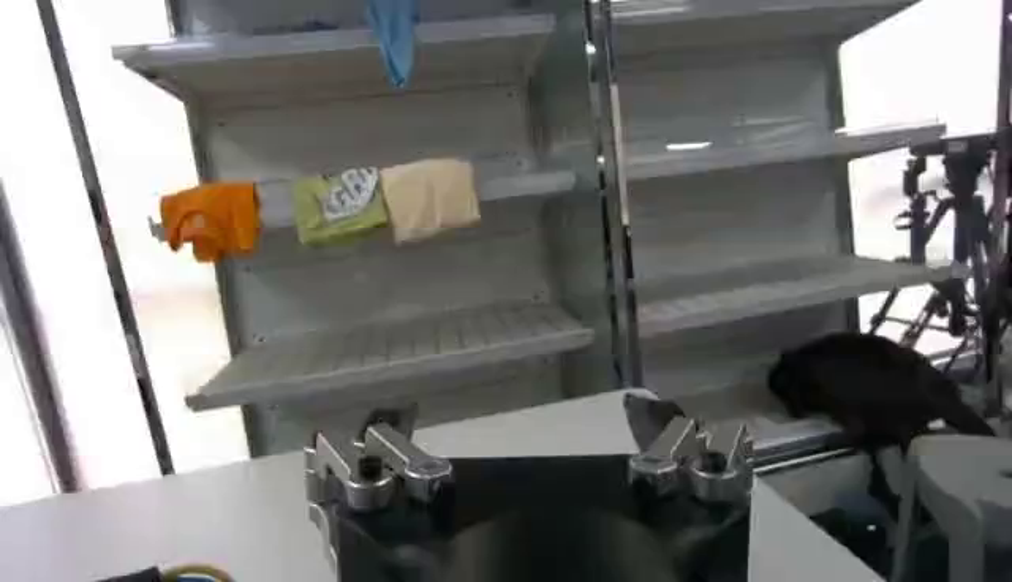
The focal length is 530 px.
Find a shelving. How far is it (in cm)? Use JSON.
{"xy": [318, 362], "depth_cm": 122.9}
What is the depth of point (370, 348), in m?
1.294
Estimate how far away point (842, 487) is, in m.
1.274
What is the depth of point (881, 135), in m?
1.346
